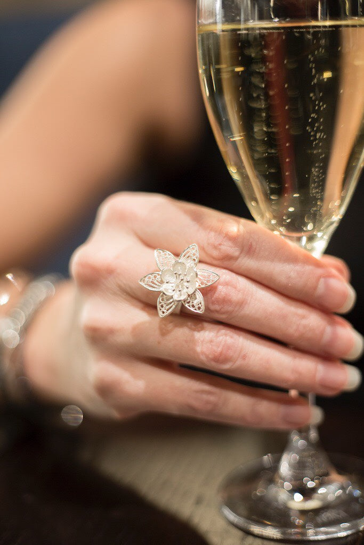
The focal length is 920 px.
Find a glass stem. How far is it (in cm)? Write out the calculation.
Pixel: (304, 453)
Edges: (299, 493), (317, 248)
Span in pixels = √((317 − 299)² + (493 − 248)²) = 246 px
Actual span ≈ 9.4 cm
Depth = focal length × actual span / span in pixels = 920 × 9.4 / 246 = 35.2 cm
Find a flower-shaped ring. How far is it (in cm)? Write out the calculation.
Pixel: (179, 280)
Edges: (160, 316), (196, 245)
Span in pixels = √((196 − 160)² + (316 − 245)²) = 80 px
Actual span ≈ 2.8 cm
Depth = focal length × actual span / span in pixels = 920 × 2.8 / 80 = 32.2 cm
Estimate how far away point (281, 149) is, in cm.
31.2
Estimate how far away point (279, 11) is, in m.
0.30
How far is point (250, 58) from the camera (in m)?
0.31
